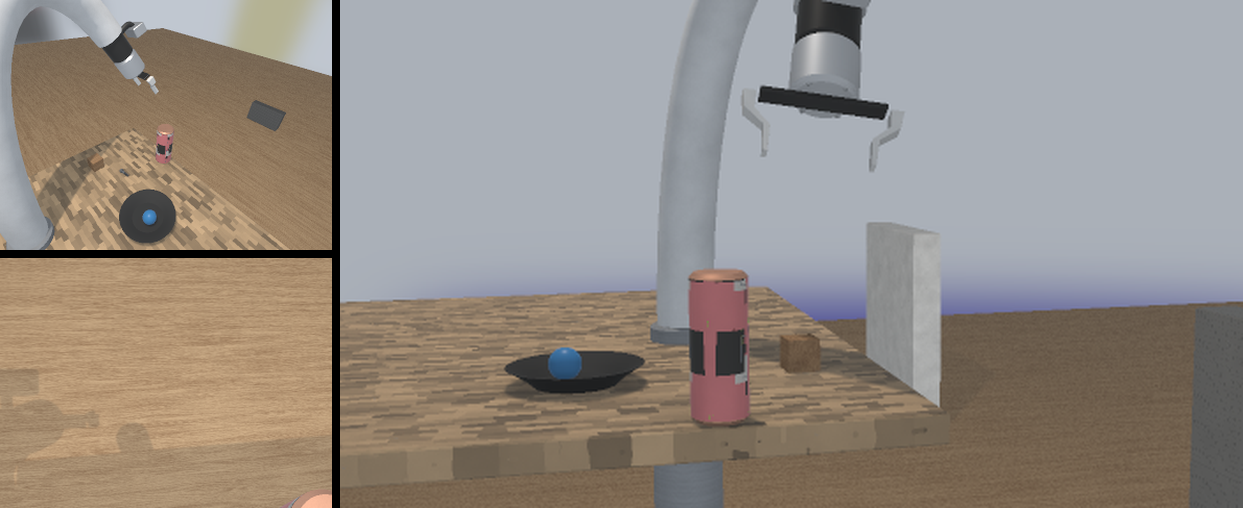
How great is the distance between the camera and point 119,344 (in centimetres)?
127.9

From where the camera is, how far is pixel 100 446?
1135 mm

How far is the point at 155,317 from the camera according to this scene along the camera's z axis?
1333mm

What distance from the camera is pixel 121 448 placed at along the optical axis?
1136mm

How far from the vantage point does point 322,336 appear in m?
1.35

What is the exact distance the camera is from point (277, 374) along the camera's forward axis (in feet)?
4.17

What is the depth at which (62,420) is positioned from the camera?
45.74 inches

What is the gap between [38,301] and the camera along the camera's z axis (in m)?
1.33
